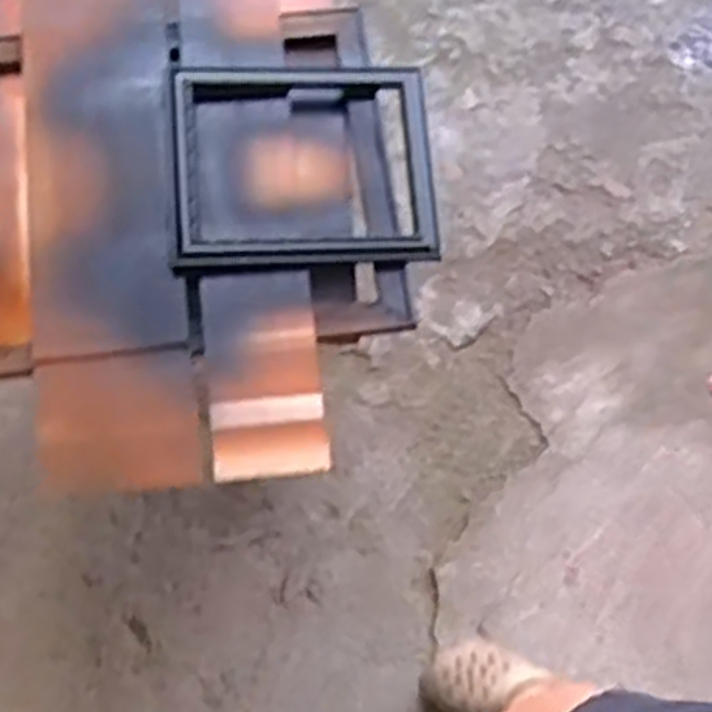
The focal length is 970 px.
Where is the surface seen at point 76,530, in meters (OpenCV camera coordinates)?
(-0.402, 0.252, 1.383)

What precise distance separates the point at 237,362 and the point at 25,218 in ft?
0.879

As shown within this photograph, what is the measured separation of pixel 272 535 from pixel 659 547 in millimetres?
549

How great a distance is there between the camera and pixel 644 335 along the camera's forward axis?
1.542 m

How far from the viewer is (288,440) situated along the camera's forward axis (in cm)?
96.6

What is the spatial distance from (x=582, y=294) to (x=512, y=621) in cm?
54.7

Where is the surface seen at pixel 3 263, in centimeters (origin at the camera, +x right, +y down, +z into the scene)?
(-36.5, -9.5, 101.2)

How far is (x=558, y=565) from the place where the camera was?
1.387 metres

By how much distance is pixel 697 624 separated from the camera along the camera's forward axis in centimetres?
136.6

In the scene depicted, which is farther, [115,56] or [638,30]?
[638,30]

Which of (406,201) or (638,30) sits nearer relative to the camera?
(406,201)

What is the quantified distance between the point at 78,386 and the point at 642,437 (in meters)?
0.896

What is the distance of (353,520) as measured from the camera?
1400 millimetres

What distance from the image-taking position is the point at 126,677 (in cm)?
130.1

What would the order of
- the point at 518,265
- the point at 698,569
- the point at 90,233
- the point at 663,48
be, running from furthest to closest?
the point at 663,48 > the point at 518,265 > the point at 698,569 > the point at 90,233

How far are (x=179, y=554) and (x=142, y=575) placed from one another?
0.061m

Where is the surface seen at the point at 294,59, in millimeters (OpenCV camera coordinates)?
(-70, -334, 1128)

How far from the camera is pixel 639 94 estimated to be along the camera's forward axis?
69.00 inches

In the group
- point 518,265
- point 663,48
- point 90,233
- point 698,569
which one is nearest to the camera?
point 90,233

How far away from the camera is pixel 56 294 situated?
1.025 m

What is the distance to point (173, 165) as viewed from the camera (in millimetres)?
1054

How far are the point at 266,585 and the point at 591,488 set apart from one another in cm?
50.0

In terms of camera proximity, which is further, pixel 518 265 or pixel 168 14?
pixel 518 265
